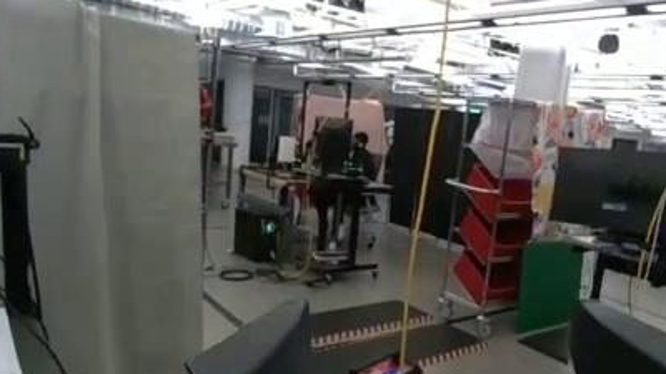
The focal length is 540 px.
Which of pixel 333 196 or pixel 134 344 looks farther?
pixel 333 196

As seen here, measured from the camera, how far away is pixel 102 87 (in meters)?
2.01

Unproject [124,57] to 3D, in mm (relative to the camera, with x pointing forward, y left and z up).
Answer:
(2042, 736, 457)

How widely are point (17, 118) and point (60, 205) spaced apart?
1.003ft

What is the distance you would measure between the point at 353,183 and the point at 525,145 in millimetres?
1688

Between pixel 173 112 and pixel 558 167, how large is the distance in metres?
2.03

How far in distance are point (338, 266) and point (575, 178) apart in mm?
2425

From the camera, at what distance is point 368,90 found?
559.1 centimetres

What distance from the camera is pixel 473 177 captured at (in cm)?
382.7

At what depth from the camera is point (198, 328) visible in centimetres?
233.8

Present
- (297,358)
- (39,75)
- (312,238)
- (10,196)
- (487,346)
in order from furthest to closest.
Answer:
(312,238) → (487,346) → (39,75) → (10,196) → (297,358)

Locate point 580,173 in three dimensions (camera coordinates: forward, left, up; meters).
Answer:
(2.764, -1.325, 0.073)

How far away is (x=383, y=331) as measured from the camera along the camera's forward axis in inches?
142.38

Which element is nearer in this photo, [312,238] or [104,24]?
[104,24]

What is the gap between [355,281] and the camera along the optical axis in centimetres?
468.8

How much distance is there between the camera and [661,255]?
7.748ft

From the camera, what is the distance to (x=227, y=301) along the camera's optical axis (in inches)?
156.84

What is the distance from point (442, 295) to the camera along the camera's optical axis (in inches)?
165.68

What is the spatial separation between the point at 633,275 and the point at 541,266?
1168mm

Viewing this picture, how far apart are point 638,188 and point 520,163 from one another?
3.963 ft

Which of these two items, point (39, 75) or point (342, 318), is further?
point (342, 318)

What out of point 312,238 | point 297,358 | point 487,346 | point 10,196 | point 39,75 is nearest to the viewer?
point 297,358

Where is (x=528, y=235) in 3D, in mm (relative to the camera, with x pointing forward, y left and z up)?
(3772, -1429, -350)
